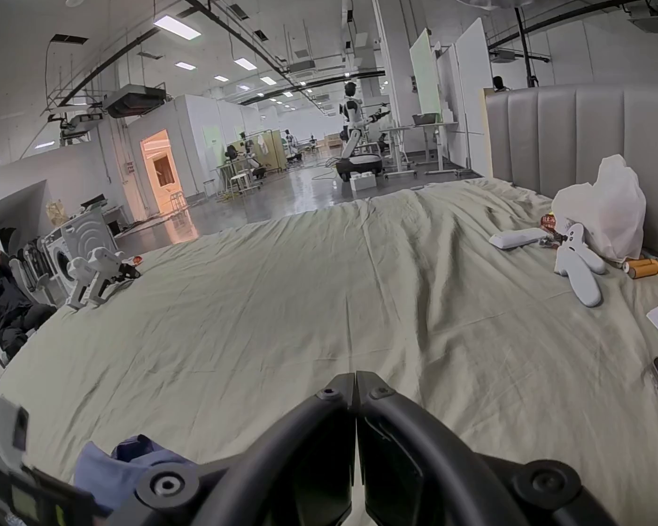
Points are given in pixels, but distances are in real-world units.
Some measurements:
Going straight from pixel (266, 80) to pixel (266, 66) covers 0.42 m.
The camera depth at pixel (462, 395) is 0.24 m.
Of the two, pixel (338, 177) and pixel (425, 87), the farther is pixel (338, 177).
